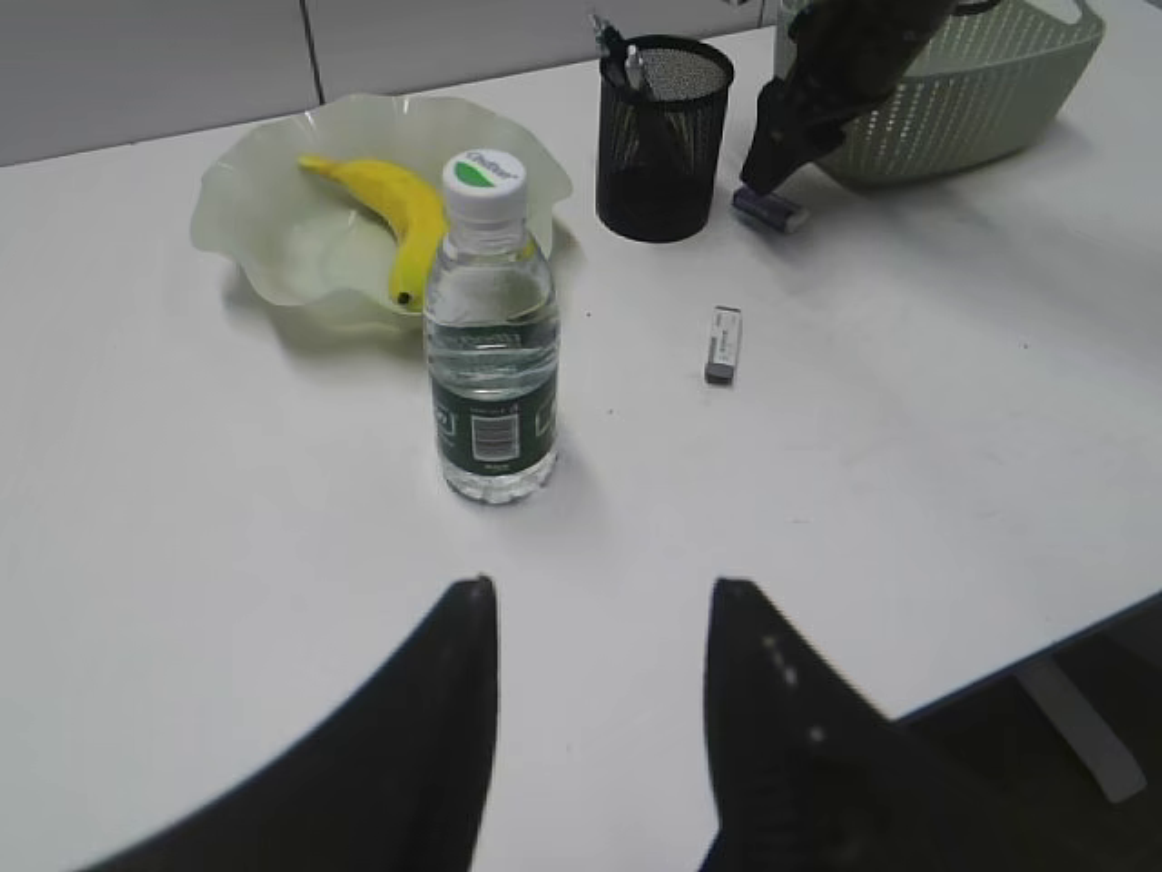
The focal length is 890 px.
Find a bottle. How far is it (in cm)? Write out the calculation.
Position in the image: (491, 300)
Edge pixels: (425, 326), (558, 326)
Apparent size = 558 − 425 = 133 px
Physical size ≈ 5.4 cm
Distance from the camera = focal length × physical size ÷ apparent size = 890 × 5.4 ÷ 133 = 36.1 cm
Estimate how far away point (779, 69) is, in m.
0.635
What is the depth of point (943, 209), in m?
0.614
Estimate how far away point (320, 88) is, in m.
0.677
